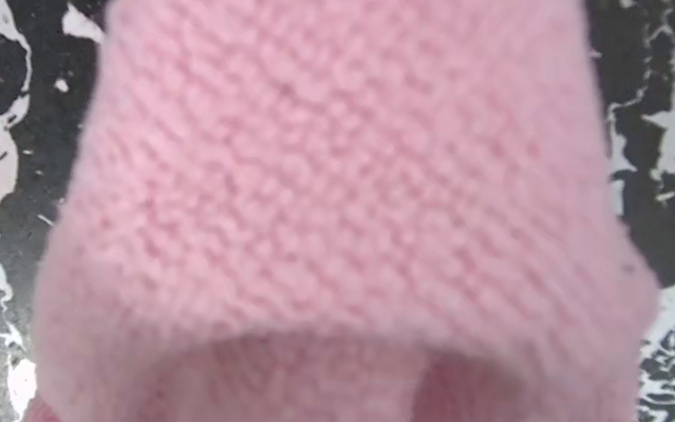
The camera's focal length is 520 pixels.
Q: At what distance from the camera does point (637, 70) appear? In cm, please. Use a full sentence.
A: The distance from the camera to point (637, 70) is 13.1 cm.
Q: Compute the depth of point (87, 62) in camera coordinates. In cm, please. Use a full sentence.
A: Point (87, 62) is at a depth of 11.0 cm.
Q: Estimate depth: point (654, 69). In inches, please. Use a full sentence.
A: Point (654, 69) is at a depth of 5.2 in.
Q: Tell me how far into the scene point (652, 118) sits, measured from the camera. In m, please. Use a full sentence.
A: The camera is separated from point (652, 118) by 0.134 m.
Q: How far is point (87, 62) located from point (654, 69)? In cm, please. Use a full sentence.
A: The distance from point (87, 62) to point (654, 69) is 13.1 cm.
